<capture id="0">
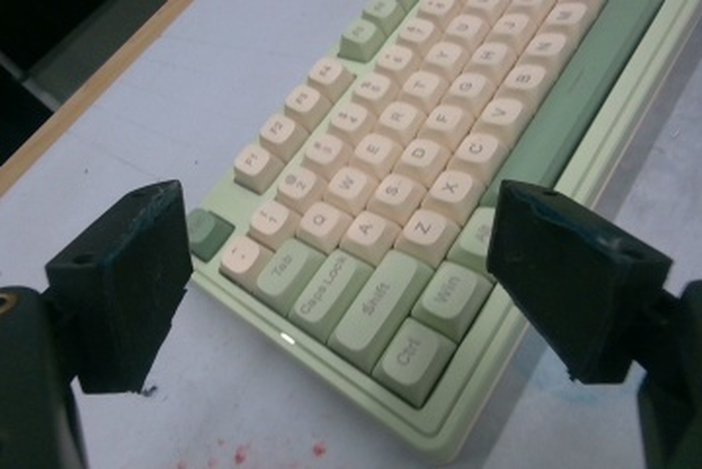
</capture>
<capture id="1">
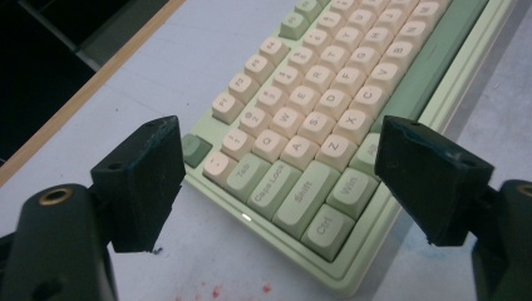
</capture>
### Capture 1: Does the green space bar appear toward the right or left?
Right

